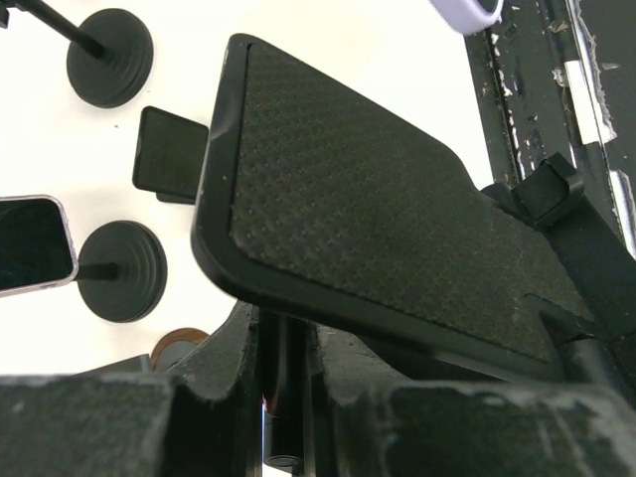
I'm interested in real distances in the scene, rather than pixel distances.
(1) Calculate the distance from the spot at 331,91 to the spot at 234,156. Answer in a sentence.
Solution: The segment joining the spot at 331,91 and the spot at 234,156 has a length of 4 cm.
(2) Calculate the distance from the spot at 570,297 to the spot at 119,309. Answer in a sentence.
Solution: The segment joining the spot at 570,297 and the spot at 119,309 has a length of 44 cm.
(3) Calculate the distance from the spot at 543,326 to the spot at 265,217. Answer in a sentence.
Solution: The segment joining the spot at 543,326 and the spot at 265,217 has a length of 6 cm.
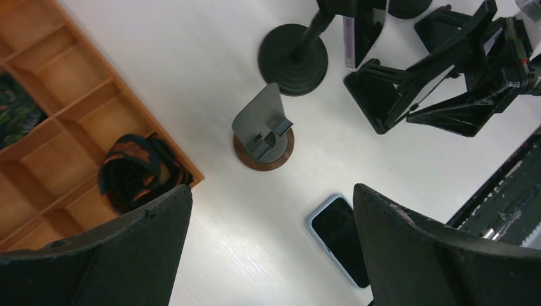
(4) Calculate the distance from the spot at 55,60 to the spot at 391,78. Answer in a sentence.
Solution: The segment joining the spot at 55,60 and the spot at 391,78 has a length of 47 cm.
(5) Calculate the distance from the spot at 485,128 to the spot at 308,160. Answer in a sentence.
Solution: The segment joining the spot at 485,128 and the spot at 308,160 has a length of 34 cm.
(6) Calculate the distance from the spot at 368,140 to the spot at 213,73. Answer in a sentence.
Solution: The segment joining the spot at 368,140 and the spot at 213,73 has a length of 27 cm.
